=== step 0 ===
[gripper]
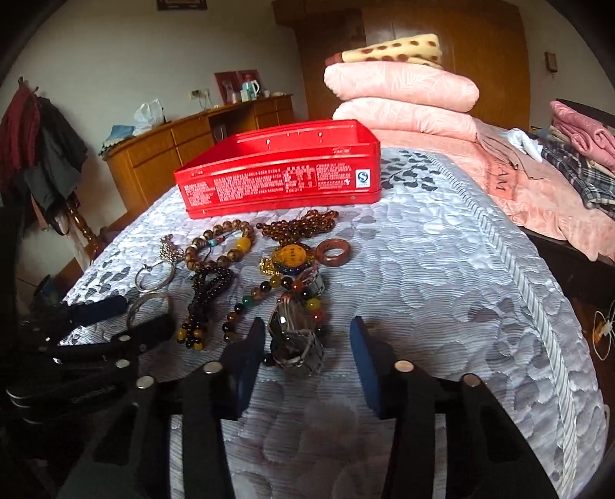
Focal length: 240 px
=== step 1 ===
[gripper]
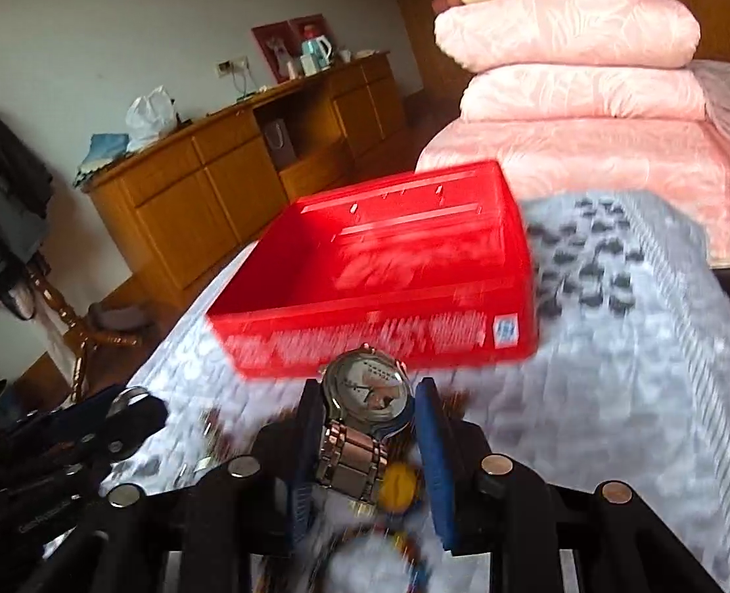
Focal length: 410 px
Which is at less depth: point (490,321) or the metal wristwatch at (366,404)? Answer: The closer one is the metal wristwatch at (366,404).
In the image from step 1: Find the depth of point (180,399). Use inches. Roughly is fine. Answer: Approximately 13 inches.
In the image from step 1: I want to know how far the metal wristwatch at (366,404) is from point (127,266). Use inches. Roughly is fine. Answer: Straight line: 83 inches.
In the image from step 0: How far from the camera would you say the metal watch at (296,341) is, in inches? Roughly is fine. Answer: About 4 inches.
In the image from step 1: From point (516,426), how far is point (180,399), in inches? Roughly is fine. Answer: That's roughly 11 inches.
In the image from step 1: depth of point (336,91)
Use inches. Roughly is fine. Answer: 89 inches, roughly.
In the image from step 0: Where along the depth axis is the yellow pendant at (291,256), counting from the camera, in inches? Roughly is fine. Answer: Looks like 7 inches.
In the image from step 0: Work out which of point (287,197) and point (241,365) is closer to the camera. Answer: That would be point (241,365).
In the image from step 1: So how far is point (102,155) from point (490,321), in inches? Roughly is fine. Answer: My estimate is 73 inches.
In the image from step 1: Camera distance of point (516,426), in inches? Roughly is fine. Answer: About 9 inches from the camera.
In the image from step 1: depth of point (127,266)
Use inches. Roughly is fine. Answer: 72 inches from the camera.
